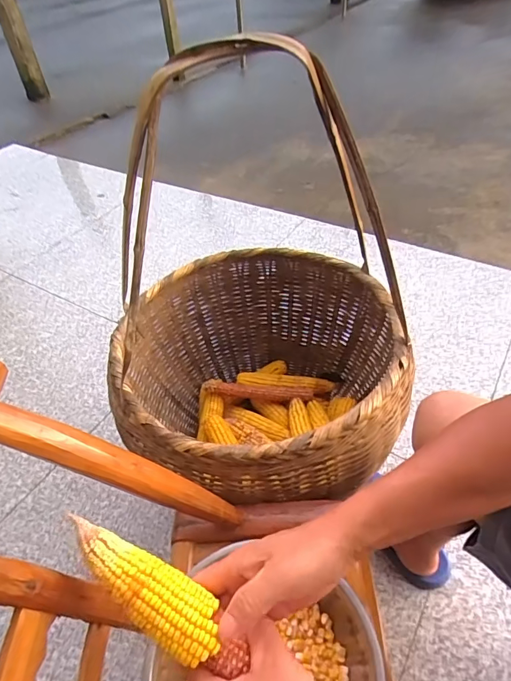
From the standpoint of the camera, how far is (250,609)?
12.32 inches

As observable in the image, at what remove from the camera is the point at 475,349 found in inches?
45.93

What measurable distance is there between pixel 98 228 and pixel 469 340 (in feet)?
4.605

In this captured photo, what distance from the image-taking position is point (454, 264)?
1426 millimetres

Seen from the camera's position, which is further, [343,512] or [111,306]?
[111,306]

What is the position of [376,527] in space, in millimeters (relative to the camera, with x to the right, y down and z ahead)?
(102, 158, 358)

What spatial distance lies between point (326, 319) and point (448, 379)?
37.7 centimetres

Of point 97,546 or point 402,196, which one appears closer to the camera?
point 97,546

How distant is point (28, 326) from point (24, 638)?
1.166 meters

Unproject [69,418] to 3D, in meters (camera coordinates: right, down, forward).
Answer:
(-0.475, 0.198, 1.082)

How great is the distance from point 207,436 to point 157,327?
25.6 cm

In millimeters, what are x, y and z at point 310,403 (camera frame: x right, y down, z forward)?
(123, 142, 953)

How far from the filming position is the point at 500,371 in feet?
3.618

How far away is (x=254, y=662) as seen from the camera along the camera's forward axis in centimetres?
31.3

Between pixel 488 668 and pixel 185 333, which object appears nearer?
pixel 488 668

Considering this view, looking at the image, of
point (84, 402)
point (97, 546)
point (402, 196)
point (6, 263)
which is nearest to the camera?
point (97, 546)

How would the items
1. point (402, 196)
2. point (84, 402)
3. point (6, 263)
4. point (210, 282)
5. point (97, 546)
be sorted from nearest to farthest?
point (97, 546)
point (210, 282)
point (84, 402)
point (6, 263)
point (402, 196)

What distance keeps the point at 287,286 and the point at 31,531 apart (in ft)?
2.500

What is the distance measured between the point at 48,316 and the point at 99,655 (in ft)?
3.789

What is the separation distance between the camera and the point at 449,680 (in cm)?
68.0

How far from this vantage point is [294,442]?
56.2 centimetres

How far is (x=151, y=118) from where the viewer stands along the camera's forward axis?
1.582ft

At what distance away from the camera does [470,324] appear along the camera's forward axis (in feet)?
4.051
